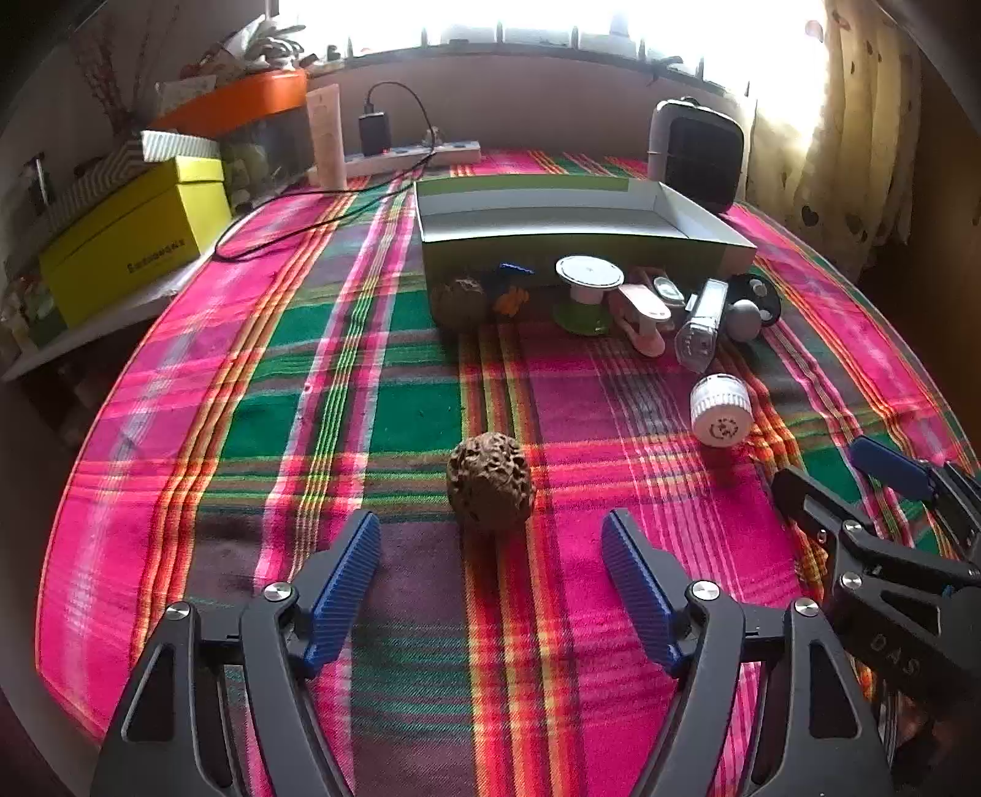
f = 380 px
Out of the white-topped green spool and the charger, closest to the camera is the white-topped green spool.
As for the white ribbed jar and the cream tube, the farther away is the cream tube.
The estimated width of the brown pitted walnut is 26 millimetres.
